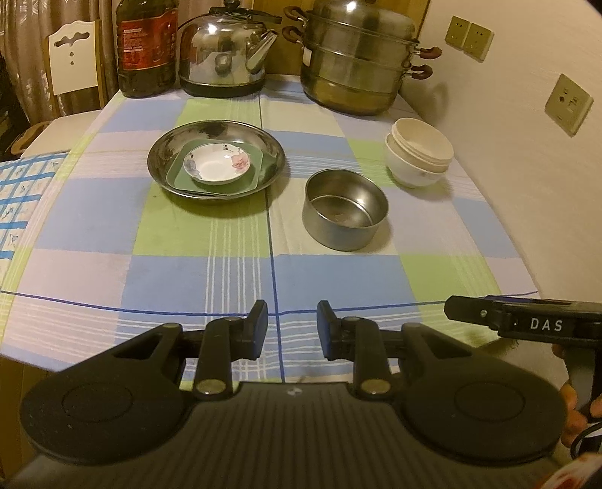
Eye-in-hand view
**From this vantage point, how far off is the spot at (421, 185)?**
Approximately 449 millimeters.

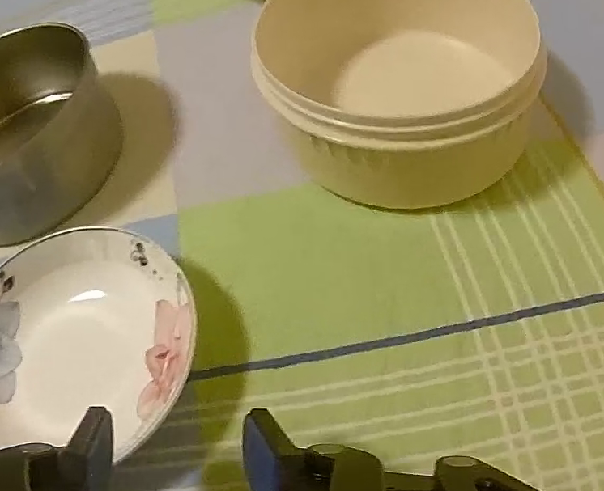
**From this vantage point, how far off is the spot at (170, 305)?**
Approximately 215 millimeters.

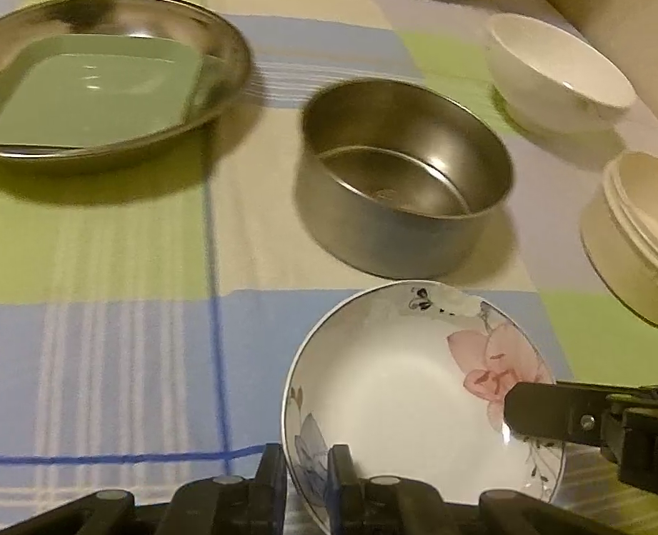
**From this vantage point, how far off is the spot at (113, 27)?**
Approximately 358 millimeters.

